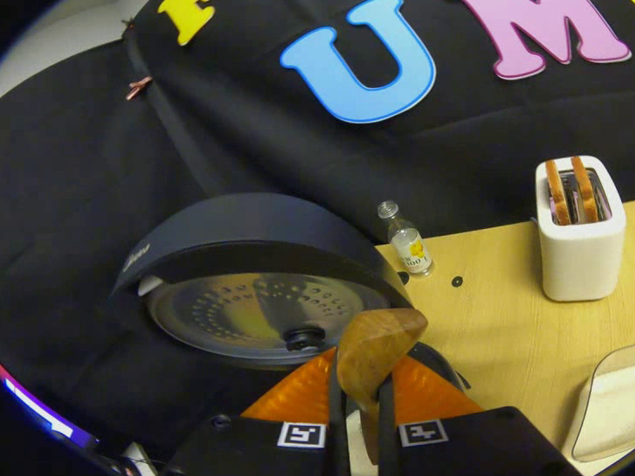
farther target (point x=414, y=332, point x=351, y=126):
point x=351, y=126
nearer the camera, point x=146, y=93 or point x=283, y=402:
point x=283, y=402
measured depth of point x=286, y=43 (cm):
48.6
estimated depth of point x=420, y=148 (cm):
55.2
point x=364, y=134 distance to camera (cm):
58.5
